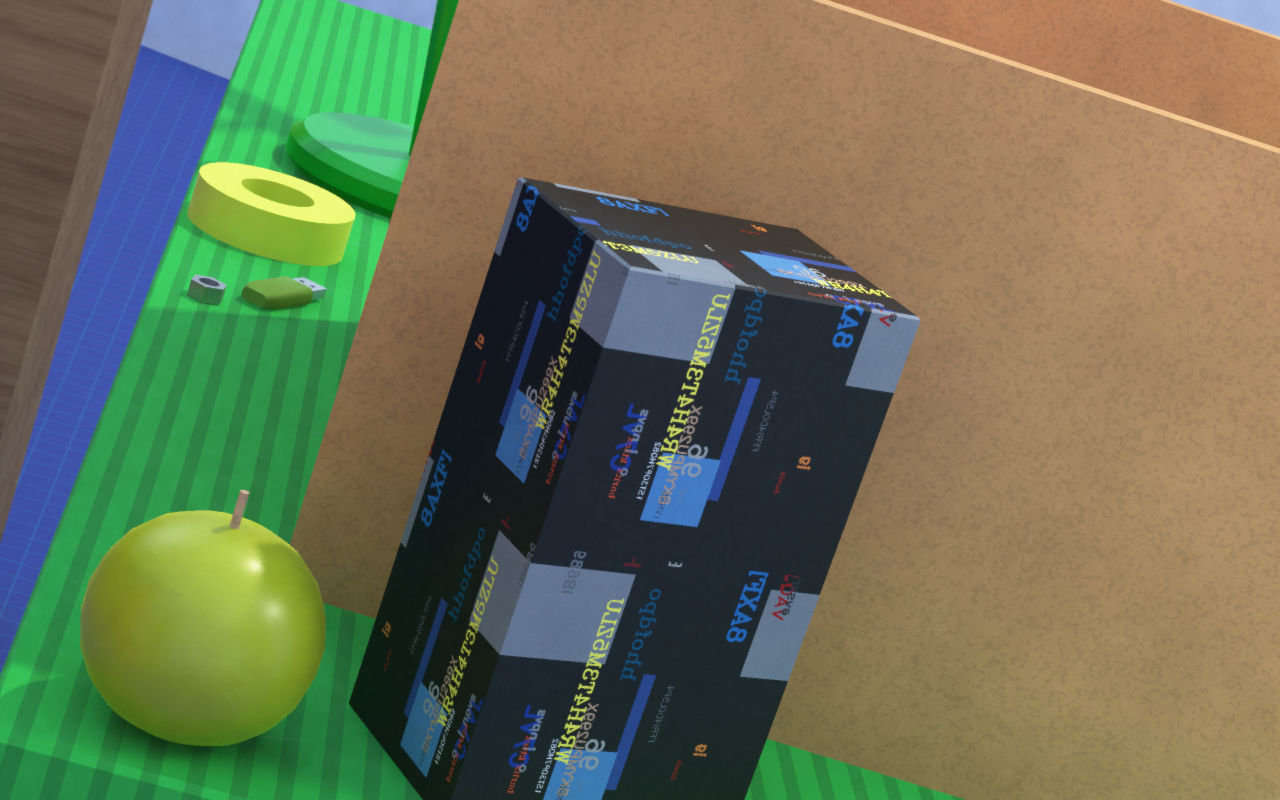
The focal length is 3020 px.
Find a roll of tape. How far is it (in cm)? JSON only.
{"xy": [271, 214], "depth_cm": 123.8}
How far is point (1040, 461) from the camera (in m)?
0.903
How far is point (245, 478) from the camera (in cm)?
99.6
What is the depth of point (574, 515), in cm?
77.8
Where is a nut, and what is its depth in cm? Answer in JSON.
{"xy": [206, 290], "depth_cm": 115.7}
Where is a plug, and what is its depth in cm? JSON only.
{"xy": [282, 292], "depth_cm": 118.0}
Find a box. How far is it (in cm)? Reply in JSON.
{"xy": [627, 504], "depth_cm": 78.4}
